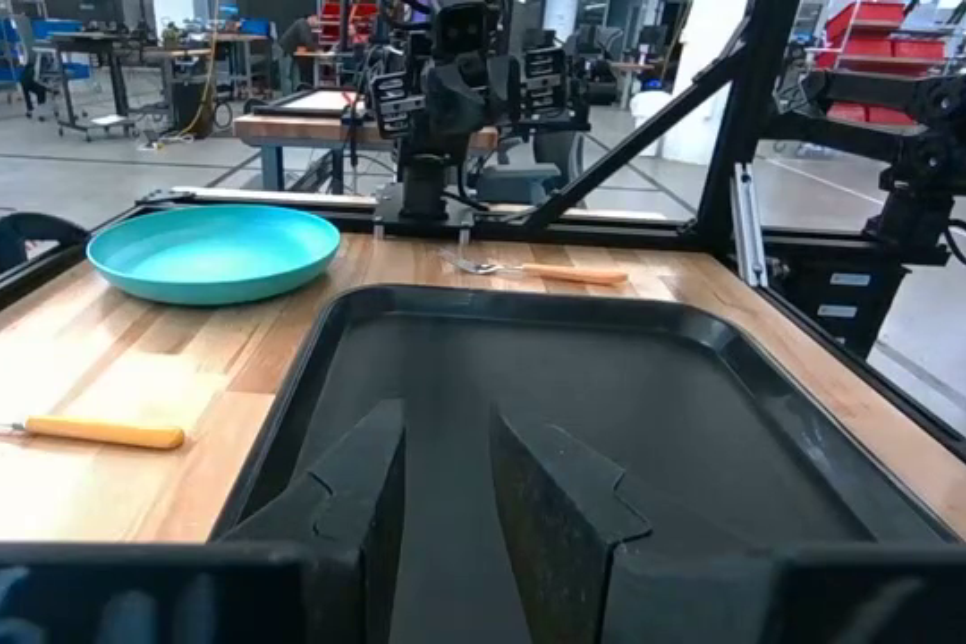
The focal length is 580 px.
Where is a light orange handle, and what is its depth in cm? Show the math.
Location: (77, 428)
Opposite edges: (25, 425), (184, 439)
Apparent size = sqrt((184 - 25)^2 + (439 - 425)^2) = 160 px
Real size ≈ 10.2 cm
Depth = focal length * real size / apparent size = 580 * 10.2 / 160 = 37.0 cm
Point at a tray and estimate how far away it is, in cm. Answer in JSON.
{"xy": [653, 405], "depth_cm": 41.6}
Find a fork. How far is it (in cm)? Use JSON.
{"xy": [605, 278], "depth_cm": 62.6}
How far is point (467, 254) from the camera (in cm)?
69.5
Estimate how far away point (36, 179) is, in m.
4.211
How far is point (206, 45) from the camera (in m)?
5.121
